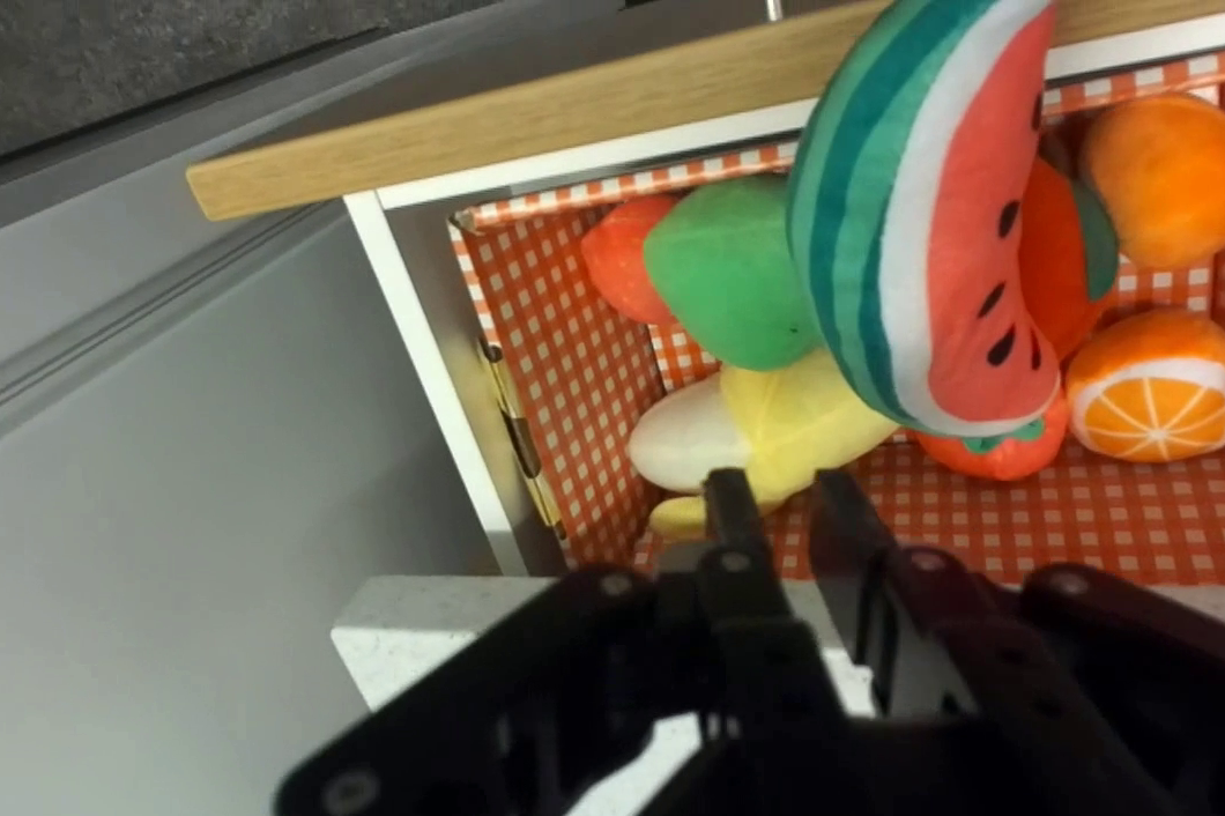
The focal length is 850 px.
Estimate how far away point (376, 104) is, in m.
0.275
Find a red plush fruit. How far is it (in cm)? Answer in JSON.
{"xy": [633, 260], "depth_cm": 30.4}
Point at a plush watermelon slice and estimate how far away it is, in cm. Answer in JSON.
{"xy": [934, 232], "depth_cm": 16.8}
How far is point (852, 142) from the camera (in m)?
0.168
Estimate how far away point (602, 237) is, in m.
0.313
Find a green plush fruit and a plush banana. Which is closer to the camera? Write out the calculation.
Green plush fruit: at (732, 272), depth ≈ 26.1 cm
Plush banana: at (801, 421), depth ≈ 31.8 cm
Compare the depths: 26.1 < 31.8
Closer: green plush fruit
